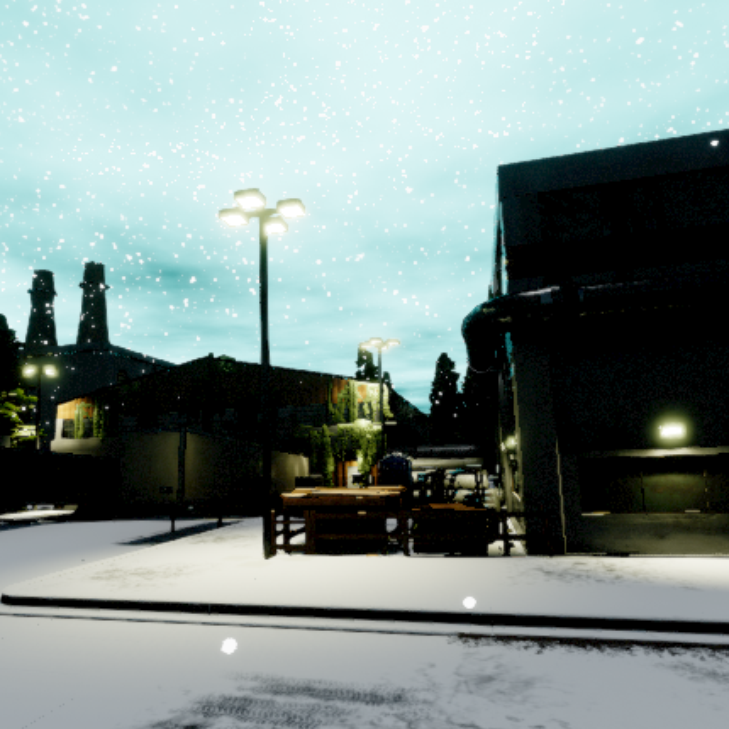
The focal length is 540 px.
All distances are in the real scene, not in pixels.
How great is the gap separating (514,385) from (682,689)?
375 inches

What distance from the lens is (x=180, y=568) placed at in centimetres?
1297

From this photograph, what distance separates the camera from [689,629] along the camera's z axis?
807 centimetres

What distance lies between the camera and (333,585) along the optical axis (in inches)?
425

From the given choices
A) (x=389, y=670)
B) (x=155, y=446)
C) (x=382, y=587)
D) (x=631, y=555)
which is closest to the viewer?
(x=389, y=670)

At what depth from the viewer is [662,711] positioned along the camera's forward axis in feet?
18.9

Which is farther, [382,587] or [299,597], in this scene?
[382,587]

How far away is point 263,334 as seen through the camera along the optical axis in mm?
15219

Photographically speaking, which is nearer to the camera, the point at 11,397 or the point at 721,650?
the point at 721,650

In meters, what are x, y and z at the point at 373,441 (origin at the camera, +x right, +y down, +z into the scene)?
(0.48, 4.90, 33.21)

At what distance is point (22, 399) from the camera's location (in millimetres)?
38581

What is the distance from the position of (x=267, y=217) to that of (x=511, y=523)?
15.0 m

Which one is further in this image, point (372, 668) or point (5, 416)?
point (5, 416)

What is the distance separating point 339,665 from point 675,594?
6.30m

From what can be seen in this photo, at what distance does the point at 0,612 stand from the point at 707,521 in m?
16.3

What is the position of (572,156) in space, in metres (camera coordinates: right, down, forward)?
(5.80, -5.76, 15.96)

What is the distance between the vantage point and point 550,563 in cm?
1260

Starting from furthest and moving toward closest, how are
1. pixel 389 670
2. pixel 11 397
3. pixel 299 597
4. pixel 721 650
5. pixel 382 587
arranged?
pixel 11 397
pixel 382 587
pixel 299 597
pixel 721 650
pixel 389 670

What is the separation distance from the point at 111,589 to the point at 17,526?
2064 cm

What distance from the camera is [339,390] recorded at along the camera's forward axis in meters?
34.5

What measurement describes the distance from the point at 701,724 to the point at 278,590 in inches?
284

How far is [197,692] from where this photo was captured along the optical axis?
638 centimetres

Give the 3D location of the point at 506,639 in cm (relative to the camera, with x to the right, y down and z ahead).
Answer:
(213, 421, 811)
